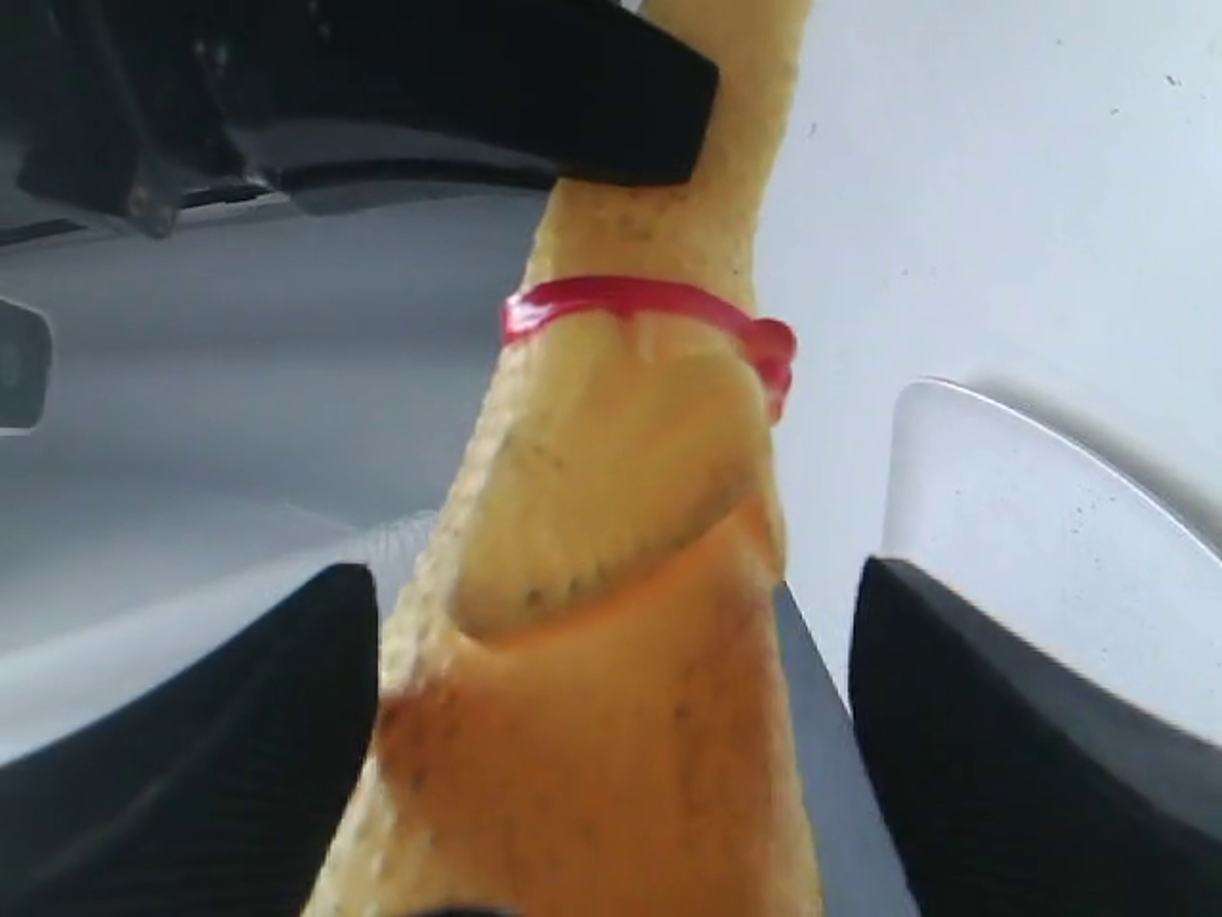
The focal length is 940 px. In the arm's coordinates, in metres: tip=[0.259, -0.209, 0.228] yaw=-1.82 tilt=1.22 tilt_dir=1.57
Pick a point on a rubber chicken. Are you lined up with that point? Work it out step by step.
Rubber chicken: pixel (583, 749)
Spot straight below the gripper: (620, 666)
Error right in the picture ≈ 0.015 m (measured parallel to the ground, though from here the point appears left of the landing spot)
Error up in the picture ≈ 0.006 m (measured parallel to the ground, though from here the point appears below the landing spot)
Picture right, in the arm's axes = (cos(yaw), sin(yaw)) = (cos(-1.82), sin(-1.82)) = (-0.247, -0.969)
Picture up, in the arm's axes = (-sin(yaw), cos(yaw)) = (0.969, -0.247)
Move = error right × picture right + error up × picture up = 0.015 × (-0.247, -0.969) + 0.006 × (0.969, -0.247) = (0.002, -0.016) m
Goal = tip + move = (0.259, -0.209) + (0.002, -0.016) = (0.261, -0.225) m
Distance to move = √(0.002² + (-0.016)²) = 0.016 m
Lined up (within 0.02 m)? 0.016 < 0.02, so yes
